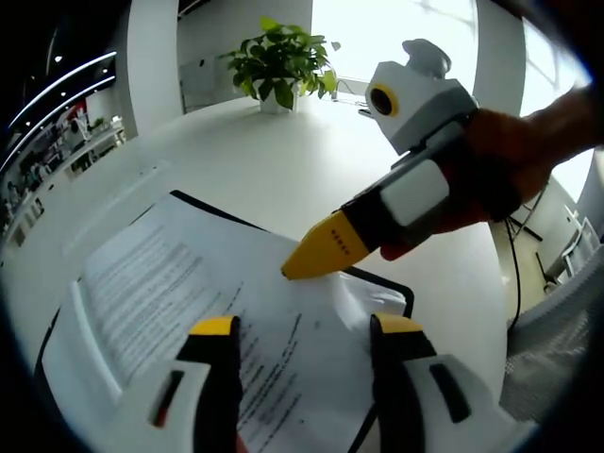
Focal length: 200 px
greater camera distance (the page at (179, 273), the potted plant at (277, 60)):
the potted plant
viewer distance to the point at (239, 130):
17.4 in
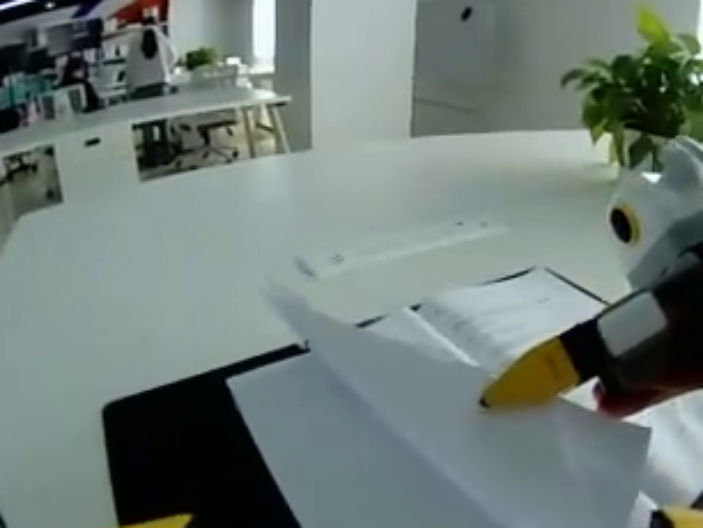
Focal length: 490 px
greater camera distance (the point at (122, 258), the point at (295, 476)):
the point at (122, 258)
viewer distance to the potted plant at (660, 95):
28.8 in
